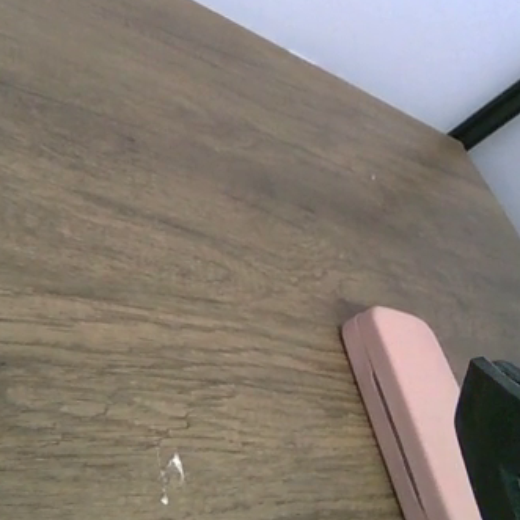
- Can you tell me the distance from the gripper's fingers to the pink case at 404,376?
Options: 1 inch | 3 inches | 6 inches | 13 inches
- 13 inches
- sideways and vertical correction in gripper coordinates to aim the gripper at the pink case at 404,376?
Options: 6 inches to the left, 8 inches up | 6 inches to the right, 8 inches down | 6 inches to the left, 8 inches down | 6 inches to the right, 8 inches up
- 6 inches to the right, 8 inches down
